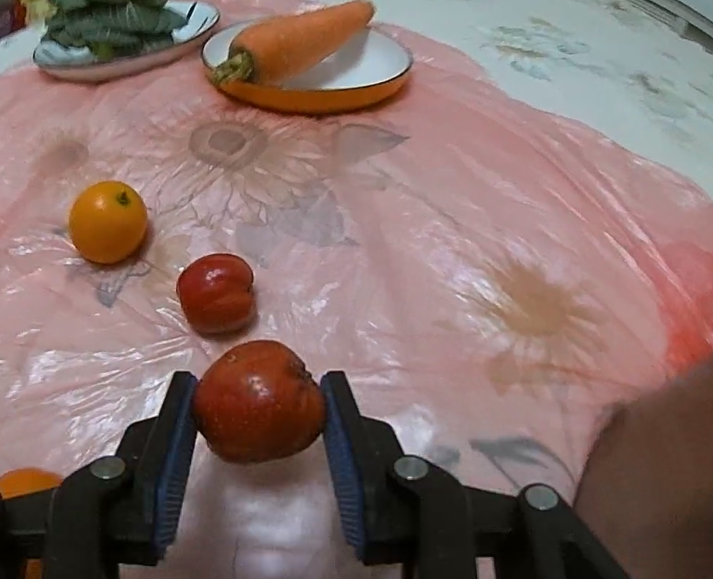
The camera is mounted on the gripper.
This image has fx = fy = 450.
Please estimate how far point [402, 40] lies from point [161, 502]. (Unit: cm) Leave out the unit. 41.2
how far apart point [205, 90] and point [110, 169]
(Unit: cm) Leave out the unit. 10.8
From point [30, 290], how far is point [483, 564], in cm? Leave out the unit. 22.2
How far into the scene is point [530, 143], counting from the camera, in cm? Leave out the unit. 28.6
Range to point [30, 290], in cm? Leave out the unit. 17.2
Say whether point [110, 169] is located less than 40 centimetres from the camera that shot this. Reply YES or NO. YES
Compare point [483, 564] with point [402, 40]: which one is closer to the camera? point [483, 564]
